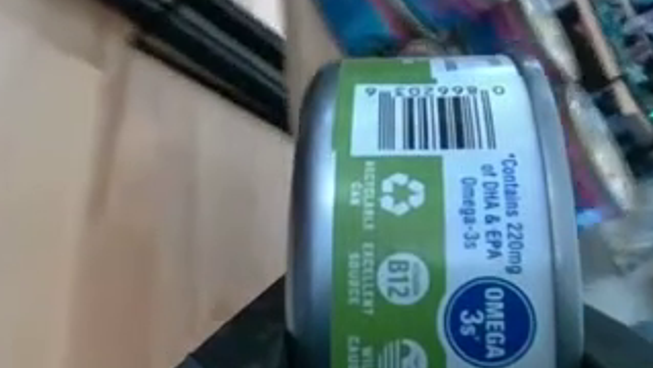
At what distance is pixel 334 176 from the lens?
0.283 ft

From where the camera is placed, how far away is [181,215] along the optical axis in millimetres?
428

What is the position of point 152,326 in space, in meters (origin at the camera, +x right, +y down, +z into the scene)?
(-0.097, 0.080, 0.372)

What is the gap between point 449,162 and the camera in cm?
8.5

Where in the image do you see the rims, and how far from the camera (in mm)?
(314, 332), 81 mm

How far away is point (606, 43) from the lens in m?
3.210

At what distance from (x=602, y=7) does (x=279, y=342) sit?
3809 millimetres

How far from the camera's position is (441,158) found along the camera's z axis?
0.086m

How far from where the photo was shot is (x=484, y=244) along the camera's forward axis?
0.264 ft

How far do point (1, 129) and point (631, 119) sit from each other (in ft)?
10.203

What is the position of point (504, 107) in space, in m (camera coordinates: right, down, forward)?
(0.024, -0.010, 0.090)

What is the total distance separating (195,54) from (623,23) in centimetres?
352.0

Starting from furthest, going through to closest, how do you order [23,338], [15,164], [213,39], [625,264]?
[625,264], [213,39], [15,164], [23,338]

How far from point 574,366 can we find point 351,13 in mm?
302

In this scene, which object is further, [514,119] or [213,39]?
[213,39]

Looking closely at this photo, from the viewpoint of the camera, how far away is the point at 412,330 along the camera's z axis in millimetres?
78

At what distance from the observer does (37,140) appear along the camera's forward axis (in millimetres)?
365

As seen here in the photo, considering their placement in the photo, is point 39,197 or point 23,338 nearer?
point 23,338
